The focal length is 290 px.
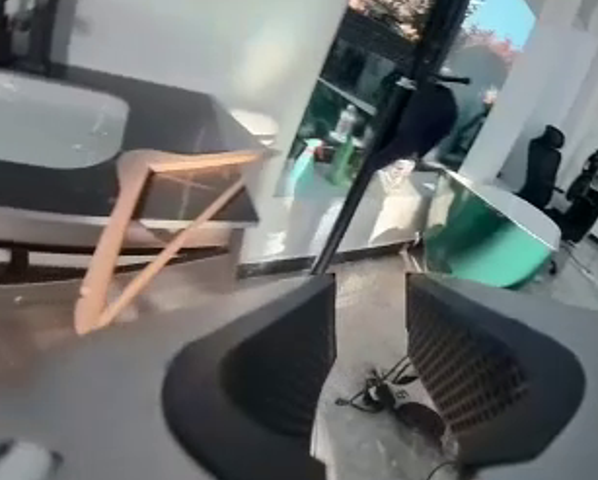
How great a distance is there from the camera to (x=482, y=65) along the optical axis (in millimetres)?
1379

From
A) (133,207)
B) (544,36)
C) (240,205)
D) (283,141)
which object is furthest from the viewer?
(544,36)

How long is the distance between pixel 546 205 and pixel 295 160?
2.453 m

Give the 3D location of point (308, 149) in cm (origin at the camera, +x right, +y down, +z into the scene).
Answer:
(3.1, -35.6, 115.0)

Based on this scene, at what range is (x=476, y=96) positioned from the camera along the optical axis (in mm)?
1597

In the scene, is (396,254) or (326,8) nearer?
(326,8)

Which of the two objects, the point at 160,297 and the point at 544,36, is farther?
the point at 544,36

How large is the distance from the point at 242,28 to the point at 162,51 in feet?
0.660

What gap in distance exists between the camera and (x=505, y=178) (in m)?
2.256

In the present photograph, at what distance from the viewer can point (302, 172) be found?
122.1 cm

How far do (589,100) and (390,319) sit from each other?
10.731 ft

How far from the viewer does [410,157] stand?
67.8 centimetres

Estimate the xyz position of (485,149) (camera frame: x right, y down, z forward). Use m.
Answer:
(1.345, -0.591, 1.780)

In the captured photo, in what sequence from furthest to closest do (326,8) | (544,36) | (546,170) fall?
(546,170) > (544,36) > (326,8)

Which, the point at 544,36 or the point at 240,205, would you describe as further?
the point at 544,36

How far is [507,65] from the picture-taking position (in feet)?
4.769

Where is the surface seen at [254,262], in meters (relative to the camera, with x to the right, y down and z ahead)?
(-0.185, 0.095, 1.295)

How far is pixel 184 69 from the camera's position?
63.6cm

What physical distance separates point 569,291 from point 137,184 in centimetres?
310.6

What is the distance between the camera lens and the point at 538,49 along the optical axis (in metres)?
1.247

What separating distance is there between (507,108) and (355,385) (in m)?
1.922

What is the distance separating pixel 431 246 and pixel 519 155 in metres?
1.576

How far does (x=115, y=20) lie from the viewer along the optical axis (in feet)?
1.641
